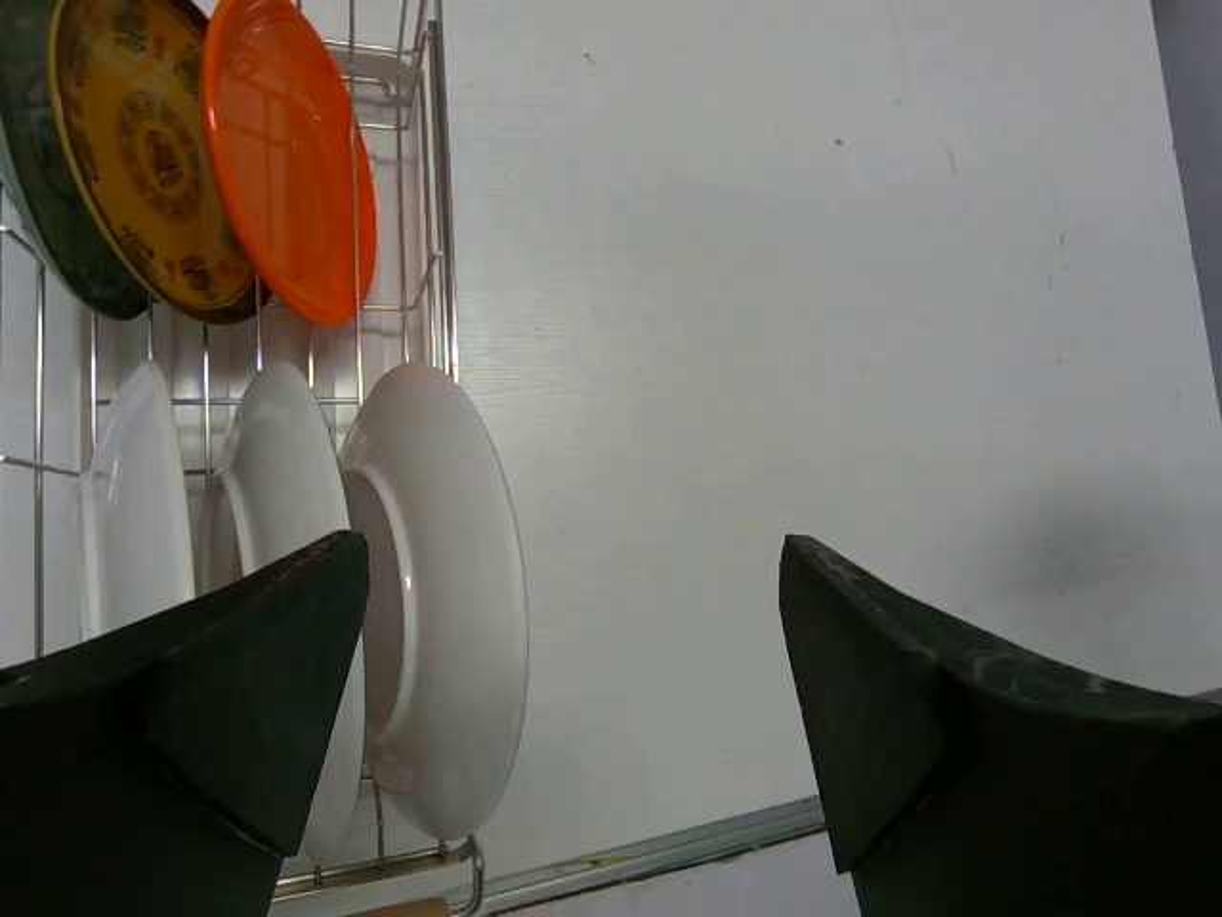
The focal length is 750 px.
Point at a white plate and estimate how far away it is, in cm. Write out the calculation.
Position in the image: (426, 488)
Opposite edges: (417, 365), (465, 834)
Apparent span = √((465 - 417)² + (834 - 365)²) = 471 px
Real span ≈ 18.2 cm
Distance from the camera = focal length · real span / apparent span = 750 · 18.2 / 471 = 29.0 cm
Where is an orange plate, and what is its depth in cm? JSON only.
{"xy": [277, 104], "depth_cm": 35.5}
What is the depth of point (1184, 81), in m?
0.72
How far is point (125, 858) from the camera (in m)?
0.08
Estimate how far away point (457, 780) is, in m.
0.27
